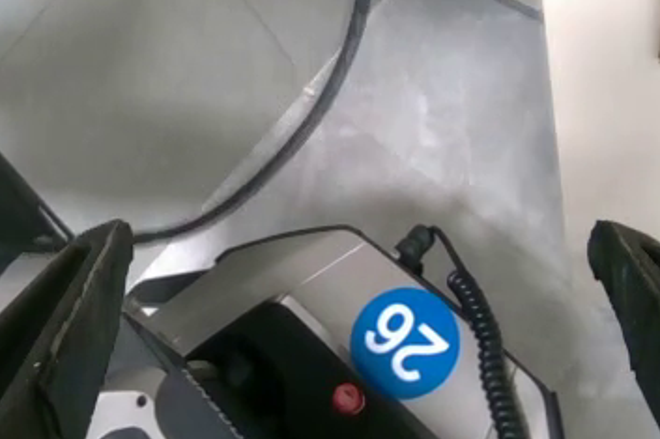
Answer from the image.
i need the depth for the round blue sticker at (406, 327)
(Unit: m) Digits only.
0.533
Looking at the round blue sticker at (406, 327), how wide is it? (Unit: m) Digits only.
0.094
